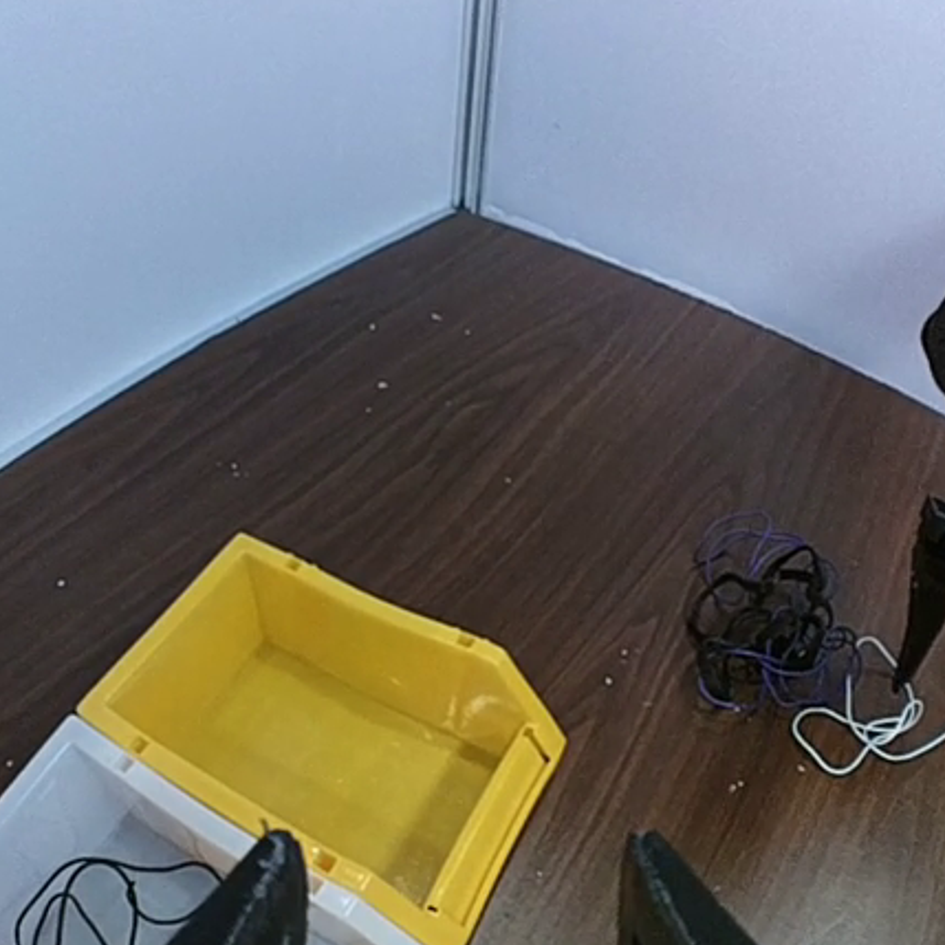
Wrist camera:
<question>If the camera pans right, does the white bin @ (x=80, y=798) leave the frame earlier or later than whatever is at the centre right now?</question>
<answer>earlier</answer>
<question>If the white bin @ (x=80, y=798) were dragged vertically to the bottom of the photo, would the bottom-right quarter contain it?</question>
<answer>no</answer>
